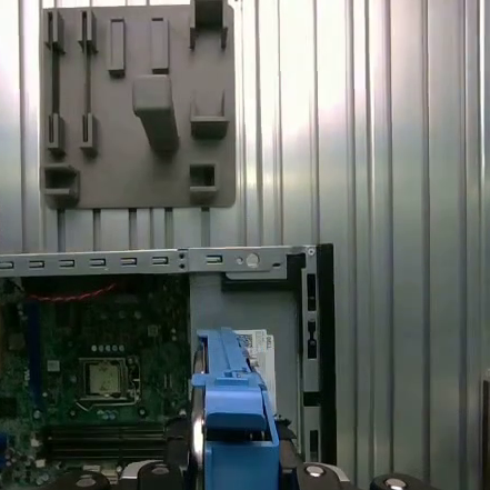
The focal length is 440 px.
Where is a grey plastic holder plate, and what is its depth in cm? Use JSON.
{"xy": [112, 169], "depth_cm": 47.6}
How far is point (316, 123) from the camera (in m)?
0.475
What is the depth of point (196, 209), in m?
0.479
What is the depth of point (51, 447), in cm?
46.5
